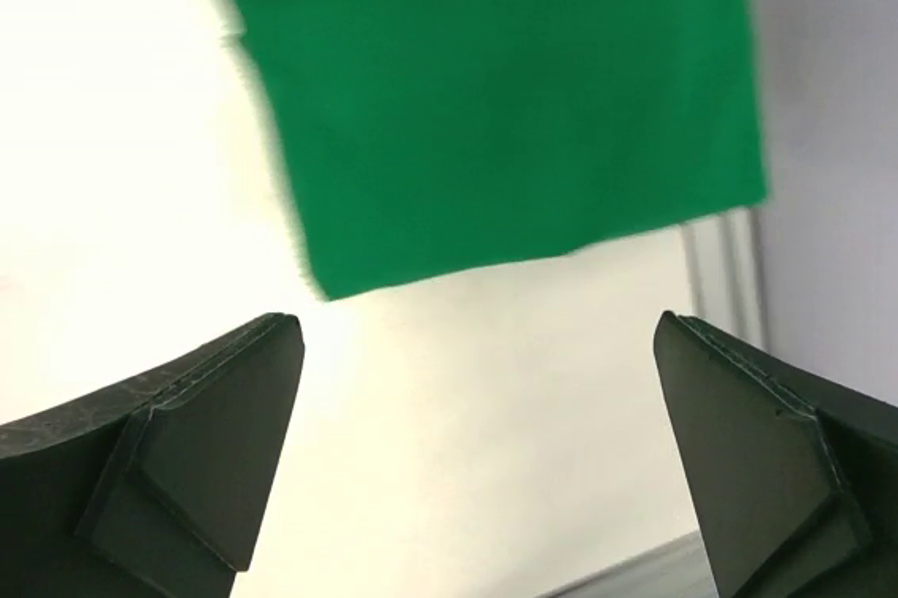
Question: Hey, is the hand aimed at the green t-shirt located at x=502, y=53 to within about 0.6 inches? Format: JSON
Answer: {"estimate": false}

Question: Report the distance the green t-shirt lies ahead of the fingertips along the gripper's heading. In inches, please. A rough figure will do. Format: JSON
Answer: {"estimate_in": 6}

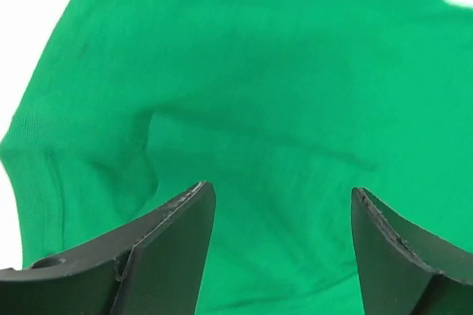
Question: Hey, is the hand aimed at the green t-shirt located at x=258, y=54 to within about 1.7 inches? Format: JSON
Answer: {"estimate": true}

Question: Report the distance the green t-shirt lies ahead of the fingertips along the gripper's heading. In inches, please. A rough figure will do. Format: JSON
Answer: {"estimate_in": 5}

